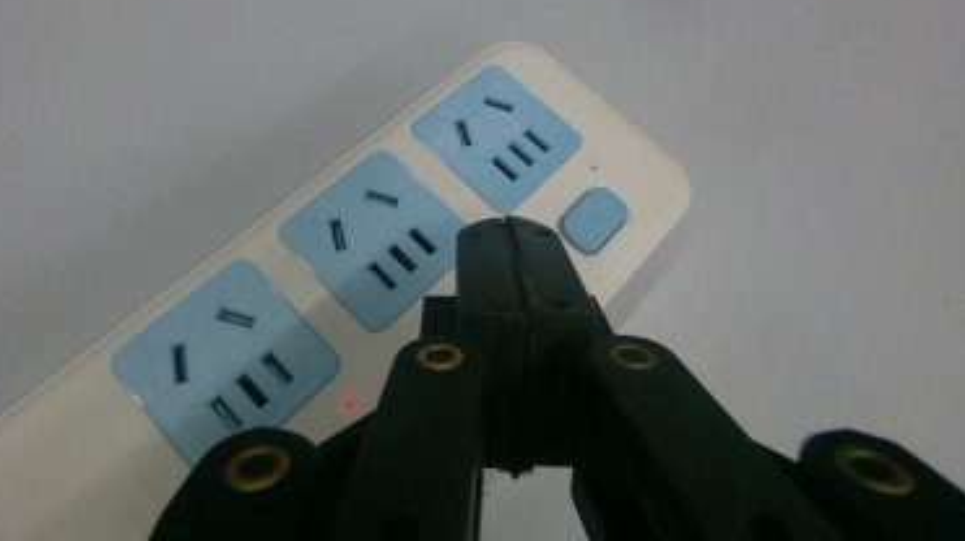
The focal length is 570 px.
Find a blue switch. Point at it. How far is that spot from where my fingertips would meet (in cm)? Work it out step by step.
Where the fingertips would meet: pixel (501, 261), depth: about 11.2 cm
Blue switch: pixel (594, 219), depth: about 13.9 cm
Ahead = object depth - fingertip depth = 13.9 - 11.2 = 2.7 cm
Right of the fingertips: about 2.6 cm
Down from the fingertips: about -0.9 cm
Distance = sqrt(ahead^2 + right^2 + down^2) = sqrt(2.7^2 + 2.6^2 + (-0.9)^2) = 3.9 cm
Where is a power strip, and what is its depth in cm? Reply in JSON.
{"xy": [329, 279], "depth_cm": 12.4}
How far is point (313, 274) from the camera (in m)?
0.125
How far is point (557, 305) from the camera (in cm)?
8.1
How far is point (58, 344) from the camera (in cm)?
14.0
